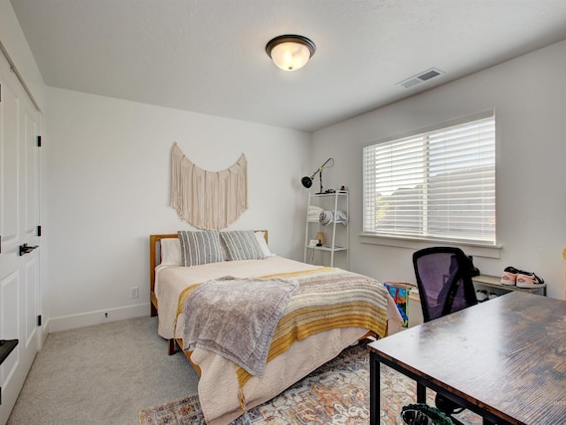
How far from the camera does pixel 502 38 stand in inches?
85.6

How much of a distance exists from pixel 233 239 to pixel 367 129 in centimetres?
222

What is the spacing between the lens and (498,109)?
8.44ft

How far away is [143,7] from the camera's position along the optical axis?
1869 millimetres

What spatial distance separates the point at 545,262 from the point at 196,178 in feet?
11.8

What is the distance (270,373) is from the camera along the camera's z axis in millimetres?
1772

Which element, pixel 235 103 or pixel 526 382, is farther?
pixel 235 103

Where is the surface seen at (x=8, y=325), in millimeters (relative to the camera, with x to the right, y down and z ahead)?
(-1621, 670, 1749)

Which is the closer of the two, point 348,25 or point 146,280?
point 348,25

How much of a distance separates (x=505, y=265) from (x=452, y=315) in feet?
5.42

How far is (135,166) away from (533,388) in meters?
3.71

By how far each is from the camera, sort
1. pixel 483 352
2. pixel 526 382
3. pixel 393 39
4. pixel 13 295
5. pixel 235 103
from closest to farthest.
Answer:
pixel 526 382 → pixel 483 352 → pixel 13 295 → pixel 393 39 → pixel 235 103

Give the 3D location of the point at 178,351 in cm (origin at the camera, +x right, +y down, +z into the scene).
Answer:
(-91, 121, 258)

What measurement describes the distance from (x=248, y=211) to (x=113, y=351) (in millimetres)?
2285

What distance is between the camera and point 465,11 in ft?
6.16

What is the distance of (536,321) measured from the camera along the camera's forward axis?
1278mm

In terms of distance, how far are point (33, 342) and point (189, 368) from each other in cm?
129

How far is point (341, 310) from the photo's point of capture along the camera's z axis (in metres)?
2.14

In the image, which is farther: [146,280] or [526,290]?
[146,280]

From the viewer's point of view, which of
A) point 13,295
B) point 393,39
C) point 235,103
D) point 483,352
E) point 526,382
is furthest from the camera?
point 235,103

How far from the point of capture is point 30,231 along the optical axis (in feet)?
7.55

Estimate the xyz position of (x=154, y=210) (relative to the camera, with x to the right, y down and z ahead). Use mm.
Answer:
(-1547, -24, 3567)

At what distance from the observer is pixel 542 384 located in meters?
0.83
